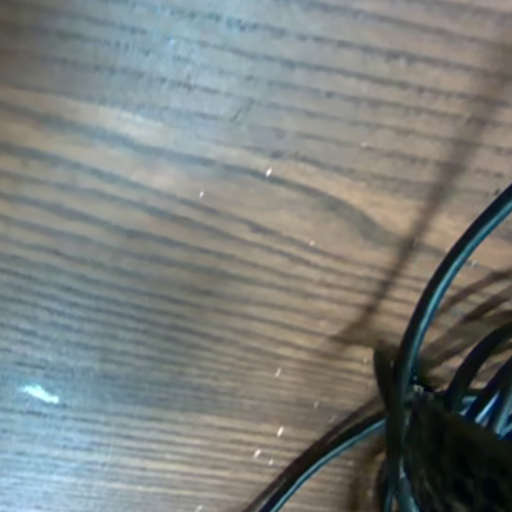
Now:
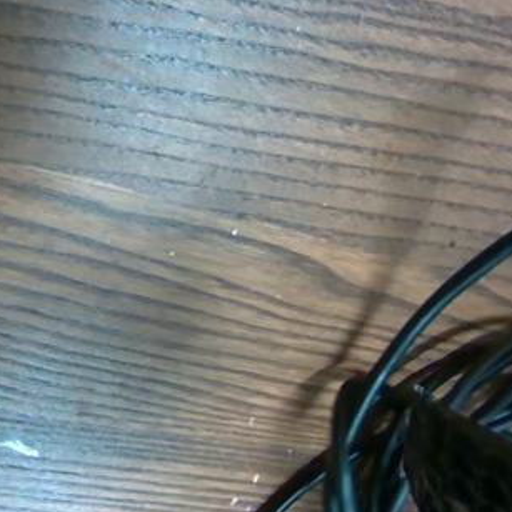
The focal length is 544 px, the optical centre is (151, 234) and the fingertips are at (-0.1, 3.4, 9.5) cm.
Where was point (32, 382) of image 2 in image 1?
[53, 326]
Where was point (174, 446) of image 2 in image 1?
[197, 396]
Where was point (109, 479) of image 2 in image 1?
[130, 428]
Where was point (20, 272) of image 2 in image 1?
[42, 210]
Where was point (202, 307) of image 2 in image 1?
[232, 252]
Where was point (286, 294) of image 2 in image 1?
[320, 241]
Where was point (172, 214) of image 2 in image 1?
[203, 151]
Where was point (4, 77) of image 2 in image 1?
out of view
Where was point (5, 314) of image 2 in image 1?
[26, 254]
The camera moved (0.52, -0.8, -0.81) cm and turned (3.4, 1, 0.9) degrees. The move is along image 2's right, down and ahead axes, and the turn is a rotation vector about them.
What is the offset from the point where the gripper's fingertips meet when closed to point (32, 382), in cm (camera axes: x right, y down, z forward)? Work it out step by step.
Match in image 1: (53, 326)
Lens distortion: small
With the camera's turn undone = (53, 326) rotated by (-3.4, -1, -0.9) degrees = (44, 362)
Shift in y = 362 - 382 = -20 px
Pixels from centre = 362 - 234 = 128 px
Depth = (focal length × move down - pixels from centre × move ahead) / shift = (544 × (-0.8) - 128 × (-0.81)) / (-20) = (-435.2 - (-103.68)) / (-20) = -331.52 / (-20) = 16.6 cm
Right of the camera = (x - centre x) × depth / focal length = (32 - 151) × 16.6 / 544 = -3.6 cm
Down from the camera = (y - centre y) × depth / focal length = (382 - 234) × 16.6 / 544 = 4.5 cm
Offset = (right, down, depth) - fingertips = (-3.6, 4.5, 16.6) - (-0.1, 3.4, 9.5) = (-3.5, 1.1, 7.1) cm
Between the fingers? no
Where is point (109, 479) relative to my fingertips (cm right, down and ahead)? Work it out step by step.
Match in image 1: (130, 428)
Lens distortion: small, but there's too little parallax to triangulate reliably
Depth by eye ≈ 17.1 cm
Right of the camera = (x - centre x) × depth / focal length = (109 - 151) × 17.1 / 544 = -1.3 cm
Down from the camera = (y - centre y) × depth / focal length = (479 - 234) × 17.1 / 544 = 7.7 cm
Offset = (right, down, depth) - fingertips = (-1.3, 7.7, 17.1) - (-0.1, 3.4, 9.5) = (-1.2, 4.3, 7.6) cm
Between the fingers? no
